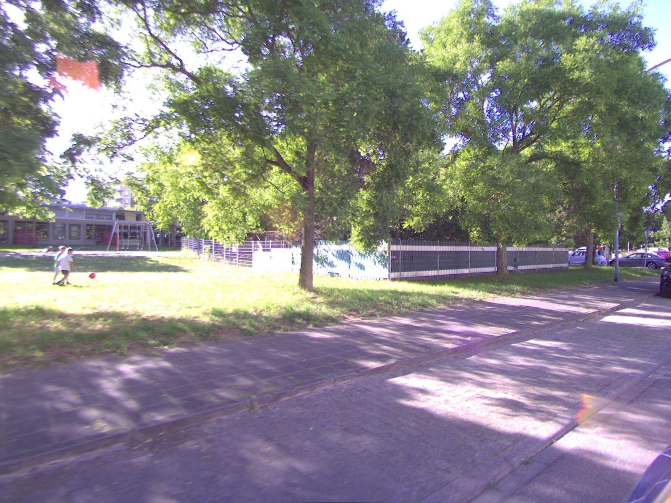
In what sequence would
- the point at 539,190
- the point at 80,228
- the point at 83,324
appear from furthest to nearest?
the point at 80,228
the point at 539,190
the point at 83,324

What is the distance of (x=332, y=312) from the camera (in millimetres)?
7806

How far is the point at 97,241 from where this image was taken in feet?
172

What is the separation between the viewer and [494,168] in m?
11.6

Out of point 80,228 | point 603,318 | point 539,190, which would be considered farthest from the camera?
point 80,228

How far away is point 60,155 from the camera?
9410 mm

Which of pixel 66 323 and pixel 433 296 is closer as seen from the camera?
pixel 66 323

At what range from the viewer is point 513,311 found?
894cm

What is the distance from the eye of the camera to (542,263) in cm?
2463

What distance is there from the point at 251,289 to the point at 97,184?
14.7 ft

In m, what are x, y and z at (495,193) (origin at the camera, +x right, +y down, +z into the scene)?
(4.90, -1.73, 12.69)

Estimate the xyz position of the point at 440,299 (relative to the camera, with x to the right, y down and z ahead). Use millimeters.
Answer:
(2547, 1118, 10000)

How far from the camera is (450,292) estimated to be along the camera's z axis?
1114cm

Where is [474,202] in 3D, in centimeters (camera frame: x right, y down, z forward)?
(417, -142, 1243)

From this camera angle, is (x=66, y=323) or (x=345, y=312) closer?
(x=66, y=323)

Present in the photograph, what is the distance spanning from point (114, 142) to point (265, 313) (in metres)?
6.08

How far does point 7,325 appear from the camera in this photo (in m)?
6.18

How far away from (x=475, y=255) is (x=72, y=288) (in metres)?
16.0

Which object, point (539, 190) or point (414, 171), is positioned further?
point (539, 190)

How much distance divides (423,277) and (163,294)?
10.4 metres

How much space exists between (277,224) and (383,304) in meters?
6.18

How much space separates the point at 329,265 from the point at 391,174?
36.8 ft

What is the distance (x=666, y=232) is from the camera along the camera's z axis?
37.6 meters
